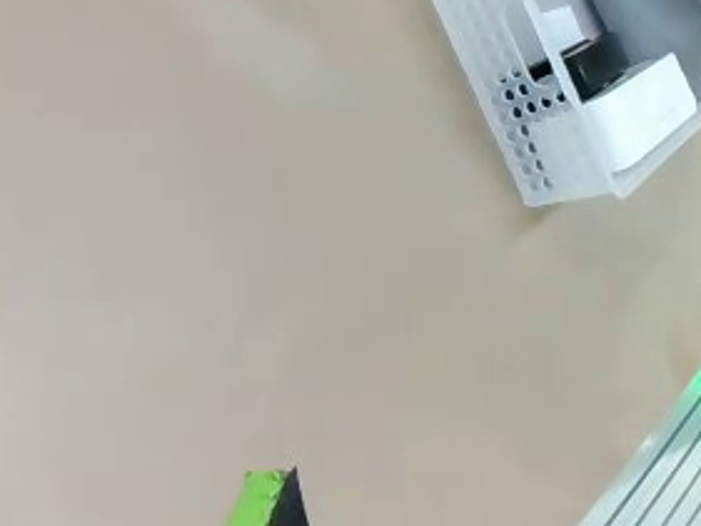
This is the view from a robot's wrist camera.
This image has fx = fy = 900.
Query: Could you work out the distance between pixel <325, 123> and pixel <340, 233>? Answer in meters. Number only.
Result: 0.059
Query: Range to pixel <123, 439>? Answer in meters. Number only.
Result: 0.369
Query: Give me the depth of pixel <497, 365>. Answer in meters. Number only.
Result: 0.526
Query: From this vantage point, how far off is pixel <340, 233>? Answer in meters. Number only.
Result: 0.468
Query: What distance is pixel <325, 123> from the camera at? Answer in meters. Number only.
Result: 0.476
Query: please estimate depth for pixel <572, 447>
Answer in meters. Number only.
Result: 0.555
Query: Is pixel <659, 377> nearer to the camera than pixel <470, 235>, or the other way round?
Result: pixel <470, 235>
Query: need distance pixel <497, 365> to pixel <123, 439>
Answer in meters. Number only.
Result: 0.240
